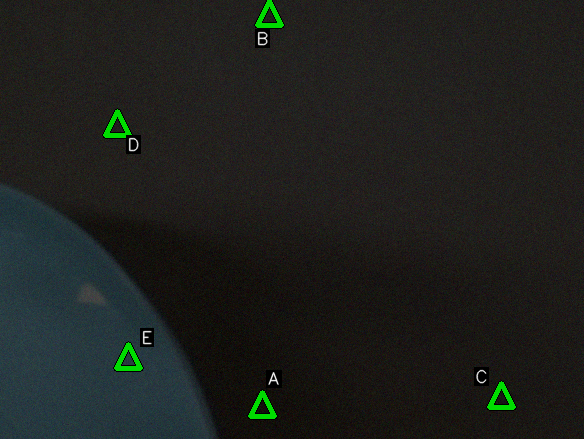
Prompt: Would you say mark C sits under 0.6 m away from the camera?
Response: yes

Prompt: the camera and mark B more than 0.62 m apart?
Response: no

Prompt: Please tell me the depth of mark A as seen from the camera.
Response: 0.310 m

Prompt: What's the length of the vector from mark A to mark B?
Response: 0.164 m

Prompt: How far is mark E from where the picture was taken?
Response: 0.175 m

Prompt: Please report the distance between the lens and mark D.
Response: 0.300 m

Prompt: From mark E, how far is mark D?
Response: 0.148 m

